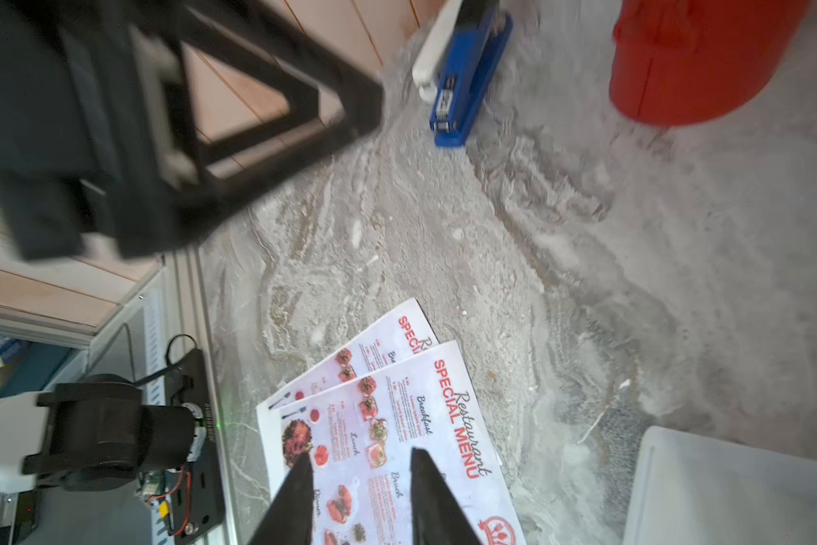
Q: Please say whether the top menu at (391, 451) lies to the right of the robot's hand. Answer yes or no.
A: Yes
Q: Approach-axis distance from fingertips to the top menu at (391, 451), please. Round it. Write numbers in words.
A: Twelve centimetres
